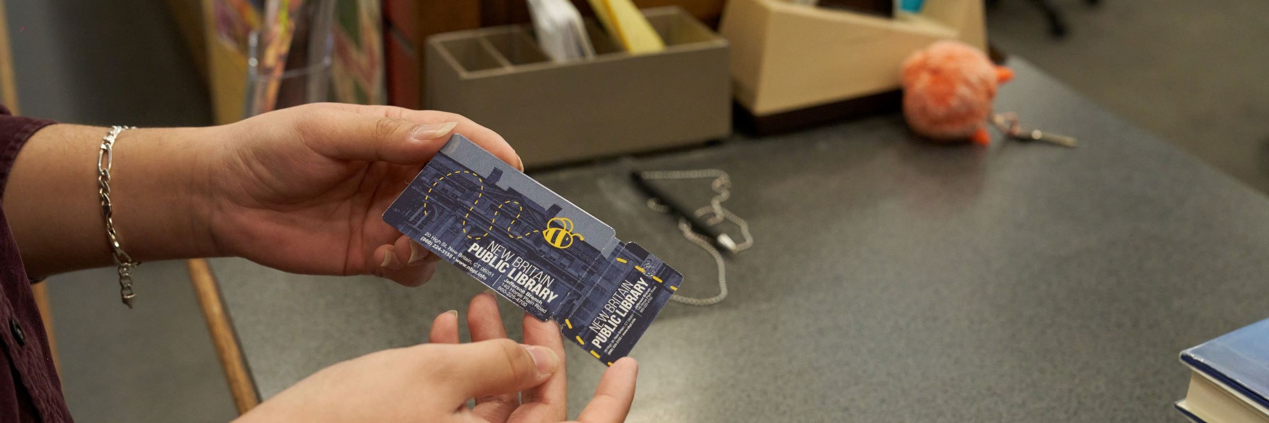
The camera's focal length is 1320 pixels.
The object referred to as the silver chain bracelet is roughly 7.9 centimeters long.
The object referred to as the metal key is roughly 5.6 centimeters long.
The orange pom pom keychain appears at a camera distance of 80.9 centimeters.
